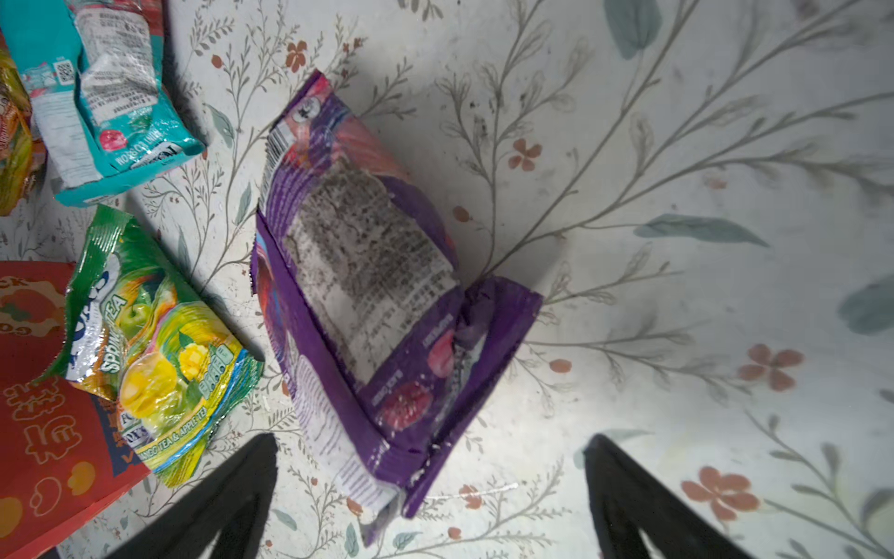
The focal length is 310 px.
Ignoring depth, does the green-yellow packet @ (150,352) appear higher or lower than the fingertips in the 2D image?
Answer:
In the 2D image, the green-yellow packet @ (150,352) appears higher than the fingertips.
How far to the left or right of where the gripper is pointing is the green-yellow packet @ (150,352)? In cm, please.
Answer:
Roughly 19.5 cm to the left for the green-yellow packet @ (150,352).
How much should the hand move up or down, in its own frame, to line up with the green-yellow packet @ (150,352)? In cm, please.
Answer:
The up/down move of the end effector in its own frame that lines it up with the green-yellow packet @ (150,352) is 5.3 cm down.
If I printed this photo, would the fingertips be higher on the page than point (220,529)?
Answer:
Yes.
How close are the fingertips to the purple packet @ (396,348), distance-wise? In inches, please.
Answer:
About 1.3 in from the purple packet @ (396,348).
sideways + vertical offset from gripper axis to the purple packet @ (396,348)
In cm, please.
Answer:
The in-plane displacement from the gripper axis to the purple packet @ (396,348) amounts to 1.2 cm to the left and 2.7 cm up.
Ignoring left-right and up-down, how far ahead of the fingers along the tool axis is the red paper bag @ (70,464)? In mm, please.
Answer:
85 mm in the pointing direction.
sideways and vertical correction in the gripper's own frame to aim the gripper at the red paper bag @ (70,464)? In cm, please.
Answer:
The in-plane displacement from the gripper axis to the red paper bag @ (70,464) amounts to 27.2 cm to the left and 13.5 cm down.
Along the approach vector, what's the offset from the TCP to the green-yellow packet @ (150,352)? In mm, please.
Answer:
105 mm more.
